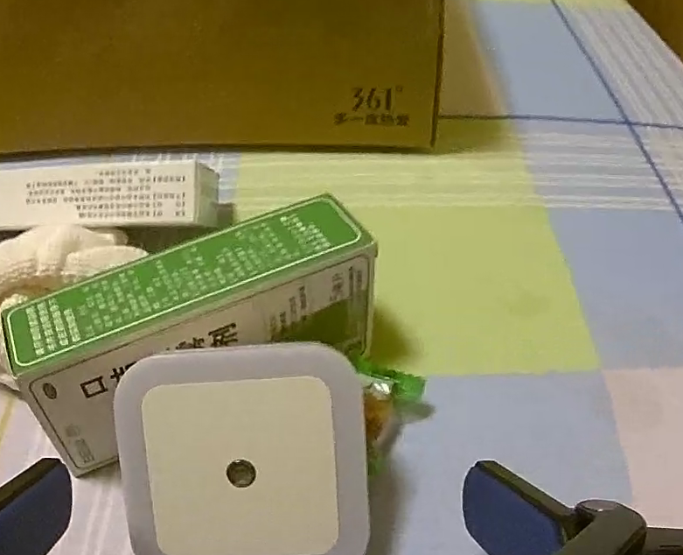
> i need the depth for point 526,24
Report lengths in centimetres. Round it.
approximately 45 cm
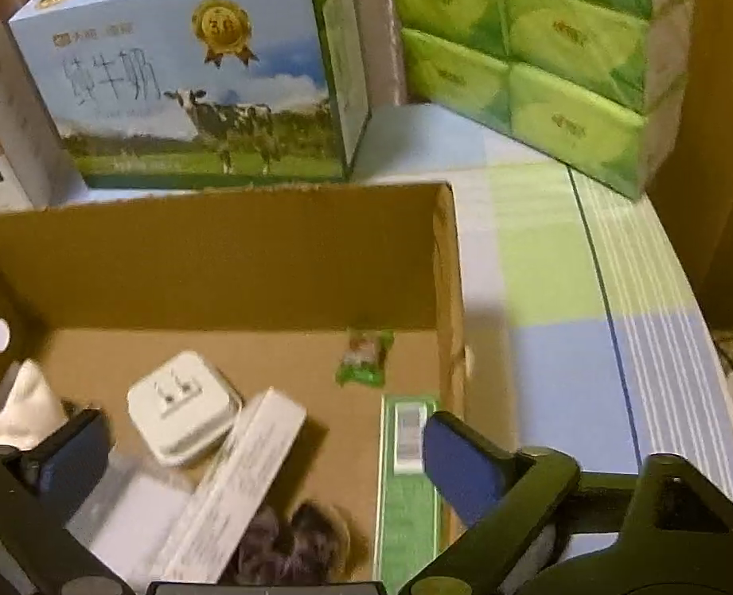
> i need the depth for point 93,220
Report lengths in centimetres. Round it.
approximately 34 cm
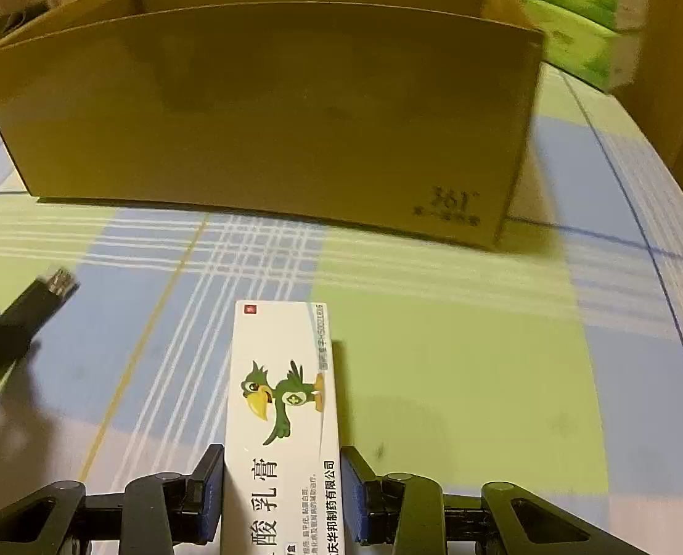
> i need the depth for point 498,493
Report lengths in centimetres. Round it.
approximately 8 cm
